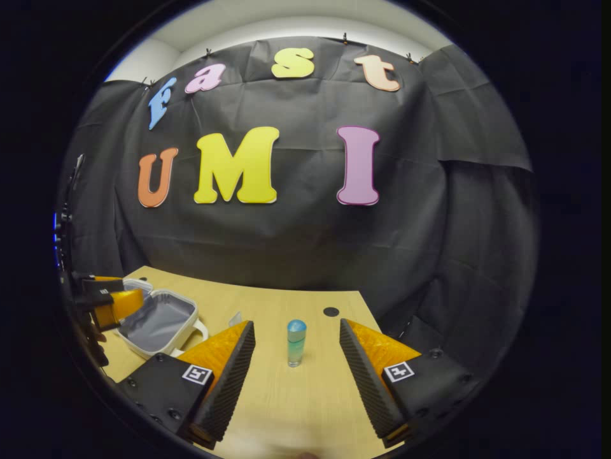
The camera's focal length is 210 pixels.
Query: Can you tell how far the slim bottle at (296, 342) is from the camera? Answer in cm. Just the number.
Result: 34.4
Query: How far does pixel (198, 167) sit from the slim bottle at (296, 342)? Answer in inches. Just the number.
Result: 31.6
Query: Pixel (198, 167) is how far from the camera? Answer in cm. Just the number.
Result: 72.6
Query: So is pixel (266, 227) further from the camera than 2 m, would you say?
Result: no
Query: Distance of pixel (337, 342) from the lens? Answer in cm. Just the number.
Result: 47.1
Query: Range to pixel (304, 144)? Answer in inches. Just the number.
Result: 27.2
